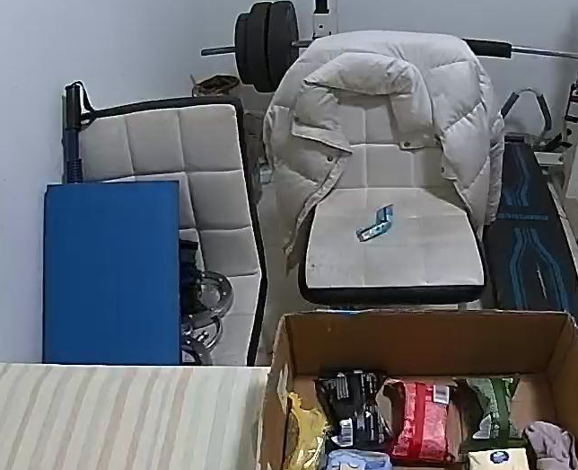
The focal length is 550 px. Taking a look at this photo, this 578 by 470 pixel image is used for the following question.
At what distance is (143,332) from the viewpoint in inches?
41.00

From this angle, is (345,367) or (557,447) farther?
(345,367)

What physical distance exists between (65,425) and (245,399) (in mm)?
242

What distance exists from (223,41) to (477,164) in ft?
3.961

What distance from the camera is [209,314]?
3.790ft

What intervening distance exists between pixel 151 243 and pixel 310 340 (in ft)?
1.865

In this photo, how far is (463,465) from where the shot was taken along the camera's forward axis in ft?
1.680

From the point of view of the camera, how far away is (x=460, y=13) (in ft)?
6.333

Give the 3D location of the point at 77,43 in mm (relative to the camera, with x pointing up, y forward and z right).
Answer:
(448, 1144, -483)

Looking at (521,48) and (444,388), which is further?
(521,48)

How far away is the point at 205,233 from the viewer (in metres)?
1.223

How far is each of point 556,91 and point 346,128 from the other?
1.150 metres

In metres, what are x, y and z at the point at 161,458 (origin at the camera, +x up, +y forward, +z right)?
(-0.254, 0.592, -0.154)

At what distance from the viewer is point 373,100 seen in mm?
1349

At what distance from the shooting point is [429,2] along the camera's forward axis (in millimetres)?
1922

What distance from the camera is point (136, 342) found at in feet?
3.396

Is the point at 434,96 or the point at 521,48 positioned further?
the point at 521,48

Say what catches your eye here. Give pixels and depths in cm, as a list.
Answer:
- puffy jacket [465, 110]: 129.6 cm
- pinkish cloth [556, 464]: 47.2 cm
